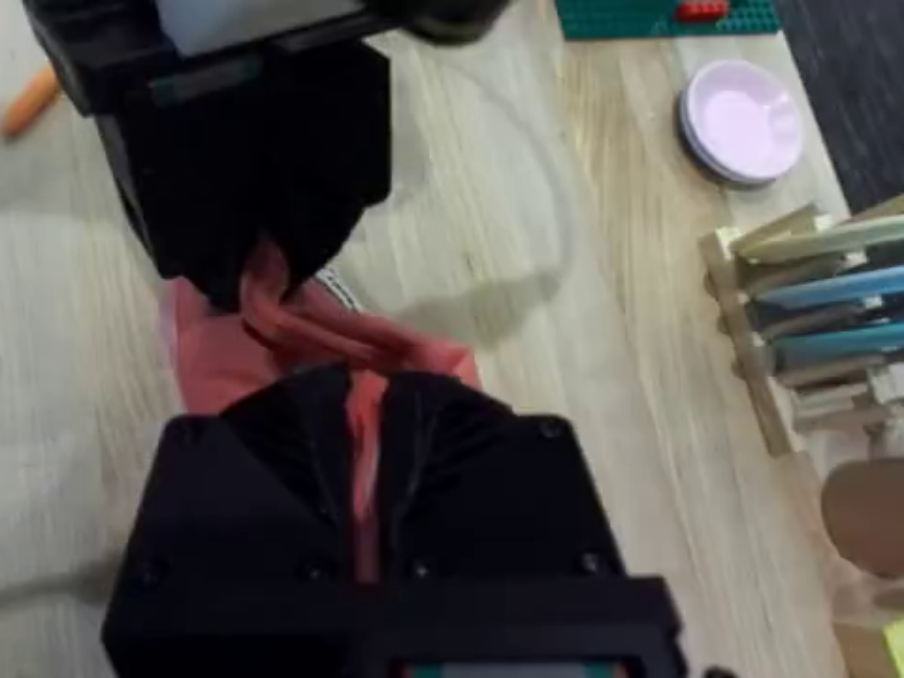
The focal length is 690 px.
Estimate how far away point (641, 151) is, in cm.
40.8
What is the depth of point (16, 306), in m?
0.310
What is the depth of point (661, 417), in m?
0.365
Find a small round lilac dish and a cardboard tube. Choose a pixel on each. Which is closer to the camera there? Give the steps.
Small round lilac dish: at (748, 115), depth ≈ 42.1 cm
Cardboard tube: at (891, 518), depth ≈ 33.6 cm
Depths: 33.6 < 42.1
Answer: cardboard tube
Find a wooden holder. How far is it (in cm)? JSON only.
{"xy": [833, 309], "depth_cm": 33.1}
